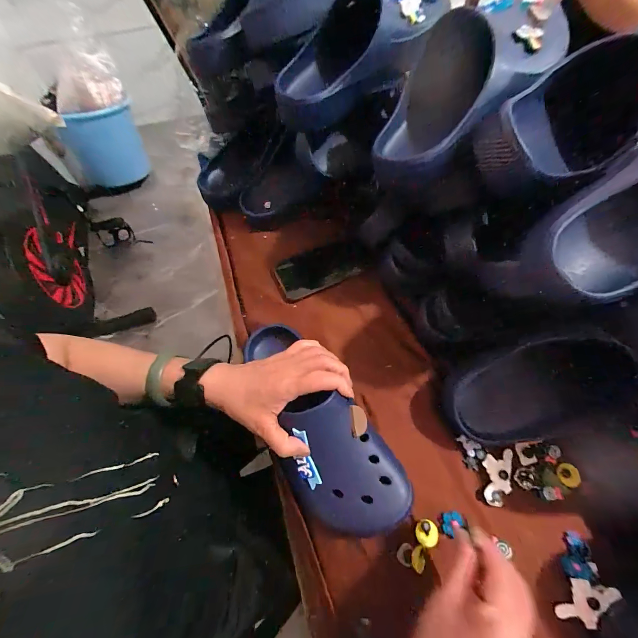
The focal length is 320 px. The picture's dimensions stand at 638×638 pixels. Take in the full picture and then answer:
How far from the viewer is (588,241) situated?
0.261m

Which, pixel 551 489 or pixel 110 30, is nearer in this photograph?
pixel 551 489

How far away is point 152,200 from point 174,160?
0.772 ft

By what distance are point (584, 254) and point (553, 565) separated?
1.059 ft

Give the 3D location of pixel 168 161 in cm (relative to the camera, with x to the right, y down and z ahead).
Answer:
(-73.6, -76.9, 154.8)

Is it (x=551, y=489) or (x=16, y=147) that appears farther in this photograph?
(x=16, y=147)

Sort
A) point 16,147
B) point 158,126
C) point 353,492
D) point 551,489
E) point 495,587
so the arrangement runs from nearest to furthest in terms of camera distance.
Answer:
point 495,587
point 353,492
point 551,489
point 16,147
point 158,126

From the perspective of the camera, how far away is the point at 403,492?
32.0 cm

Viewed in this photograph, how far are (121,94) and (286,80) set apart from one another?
1186mm

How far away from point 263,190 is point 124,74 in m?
1.473

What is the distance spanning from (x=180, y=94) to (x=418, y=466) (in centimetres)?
180.3

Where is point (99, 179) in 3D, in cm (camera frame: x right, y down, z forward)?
(-97.8, -62.2, 140.7)

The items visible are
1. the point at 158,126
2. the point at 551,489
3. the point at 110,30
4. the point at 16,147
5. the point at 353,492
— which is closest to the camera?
the point at 353,492

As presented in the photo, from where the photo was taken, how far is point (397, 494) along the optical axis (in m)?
0.317

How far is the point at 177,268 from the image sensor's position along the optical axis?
1296 mm

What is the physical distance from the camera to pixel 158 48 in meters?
1.290

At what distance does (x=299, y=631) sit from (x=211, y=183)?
892 millimetres

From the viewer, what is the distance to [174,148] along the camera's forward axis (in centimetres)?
154.3

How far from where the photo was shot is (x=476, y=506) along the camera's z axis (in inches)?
13.96

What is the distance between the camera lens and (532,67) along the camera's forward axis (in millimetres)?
324

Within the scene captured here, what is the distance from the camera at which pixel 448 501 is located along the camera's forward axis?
14.13 inches

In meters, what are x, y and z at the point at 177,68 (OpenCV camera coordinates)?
(-0.606, -1.072, 1.355)
